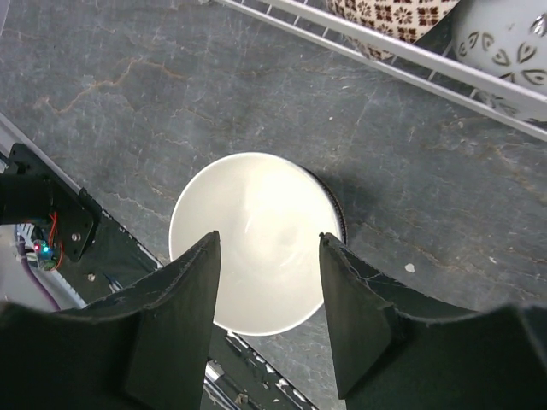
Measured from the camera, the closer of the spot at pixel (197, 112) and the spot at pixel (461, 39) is the spot at pixel (461, 39).
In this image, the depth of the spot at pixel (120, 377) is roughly 6 centimeters.
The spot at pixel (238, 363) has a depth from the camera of 32 centimeters.
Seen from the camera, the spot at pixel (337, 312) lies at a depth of 11 centimeters.
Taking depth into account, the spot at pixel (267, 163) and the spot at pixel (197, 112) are 16 centimeters apart.
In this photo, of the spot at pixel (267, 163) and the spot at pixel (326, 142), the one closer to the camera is the spot at pixel (267, 163).
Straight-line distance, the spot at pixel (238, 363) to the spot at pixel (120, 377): 29 centimeters.
